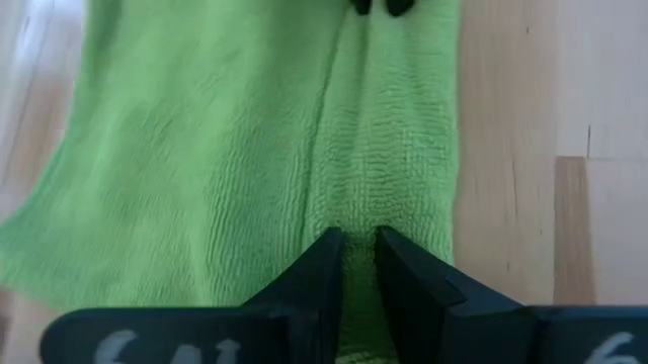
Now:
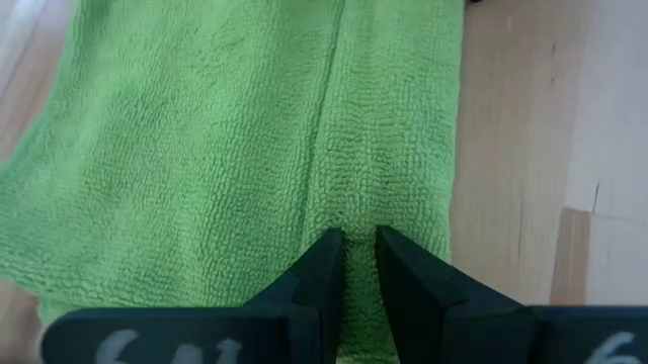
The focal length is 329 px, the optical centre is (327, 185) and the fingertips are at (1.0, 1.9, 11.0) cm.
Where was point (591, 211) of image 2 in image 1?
[586, 156]
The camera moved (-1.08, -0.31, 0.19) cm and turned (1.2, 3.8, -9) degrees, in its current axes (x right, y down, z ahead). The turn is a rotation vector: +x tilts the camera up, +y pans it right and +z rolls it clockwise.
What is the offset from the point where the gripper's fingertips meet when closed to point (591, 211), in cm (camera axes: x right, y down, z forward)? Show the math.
Same point in image 1: (586, 156)
Lens distortion: small
Without the rotation = (586, 156) rotated by (-1.2, -3.8, 9) degrees = (553, 201)
Shift in x = 553 − 591 = -38 px
Pixels from centre = 553 − 327 = 226 px
Depth = (focal length × move right − pixels from centre × move ahead) / shift = (329 × (-1.08) − 226 × 0.19) / (-38) = (-355.32 − 42.94) / (-38) = -398.26 / (-38) = 10.5 cm
Right of the camera ≈ 8.6 cm
Down from the camera ≈ 0.9 cm
Offset = (right, down, depth) − fingertips = (8.6, 0.9, 10.5) − (1.0, 1.9, 11.0) = (7.6, -1.0, -0.5) cm
Is that point where the fingertips would close? no
